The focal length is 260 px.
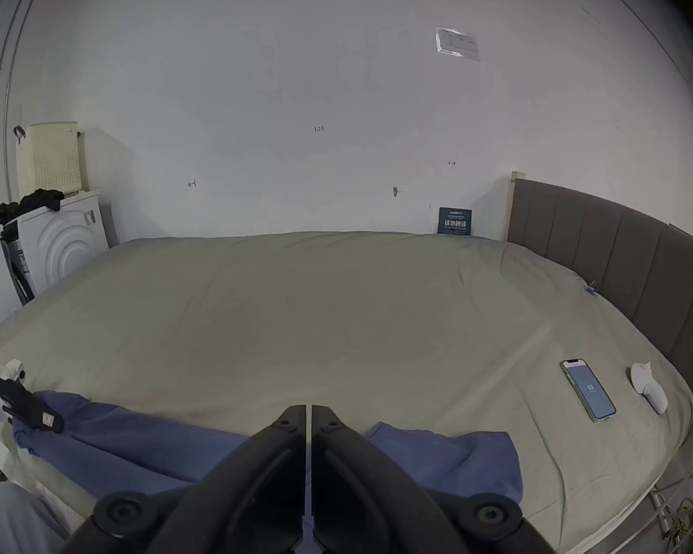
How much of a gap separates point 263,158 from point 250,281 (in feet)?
2.331

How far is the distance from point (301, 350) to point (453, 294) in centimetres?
38.6

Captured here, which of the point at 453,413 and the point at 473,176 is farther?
the point at 473,176

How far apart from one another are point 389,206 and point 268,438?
46.92 inches

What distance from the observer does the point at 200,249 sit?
90.5cm

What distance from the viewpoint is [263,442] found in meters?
0.070

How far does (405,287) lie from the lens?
0.624 m

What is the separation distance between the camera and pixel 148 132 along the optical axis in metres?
0.949

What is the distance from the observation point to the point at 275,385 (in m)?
0.332

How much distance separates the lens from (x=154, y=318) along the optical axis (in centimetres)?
45.6

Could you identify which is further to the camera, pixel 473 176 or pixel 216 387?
pixel 473 176

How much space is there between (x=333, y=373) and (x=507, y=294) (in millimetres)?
499

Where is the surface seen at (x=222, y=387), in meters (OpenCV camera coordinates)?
(-0.173, 0.156, 0.316)

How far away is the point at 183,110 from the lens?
932 mm

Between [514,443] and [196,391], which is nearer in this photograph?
[514,443]

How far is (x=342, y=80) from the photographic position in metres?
0.943

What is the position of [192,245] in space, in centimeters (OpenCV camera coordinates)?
(-63.9, -14.3, 95.7)

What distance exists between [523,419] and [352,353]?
0.933 feet

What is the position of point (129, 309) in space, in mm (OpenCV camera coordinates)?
(-522, 71, 478)

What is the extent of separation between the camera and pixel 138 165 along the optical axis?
3.325 ft

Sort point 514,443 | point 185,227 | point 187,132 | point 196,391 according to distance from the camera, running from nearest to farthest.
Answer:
point 514,443, point 196,391, point 187,132, point 185,227

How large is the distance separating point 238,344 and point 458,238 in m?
1.017

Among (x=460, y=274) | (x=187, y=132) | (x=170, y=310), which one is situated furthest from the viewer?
(x=187, y=132)
